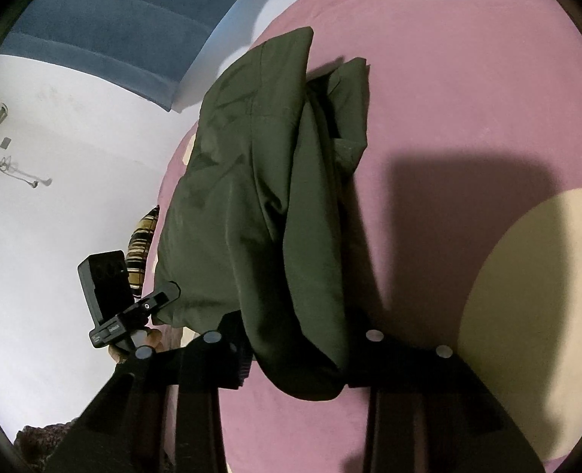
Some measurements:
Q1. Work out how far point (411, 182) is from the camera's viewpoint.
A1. 9.9 cm

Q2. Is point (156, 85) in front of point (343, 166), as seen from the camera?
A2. no

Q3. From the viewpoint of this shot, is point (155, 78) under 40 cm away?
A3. no

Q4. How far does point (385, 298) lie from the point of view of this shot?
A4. 9.5 cm

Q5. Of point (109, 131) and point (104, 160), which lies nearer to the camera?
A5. point (109, 131)

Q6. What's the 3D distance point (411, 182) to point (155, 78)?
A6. 79.2 cm

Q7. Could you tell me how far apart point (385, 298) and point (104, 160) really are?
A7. 152.0 cm

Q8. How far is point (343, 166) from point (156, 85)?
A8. 78.1 cm

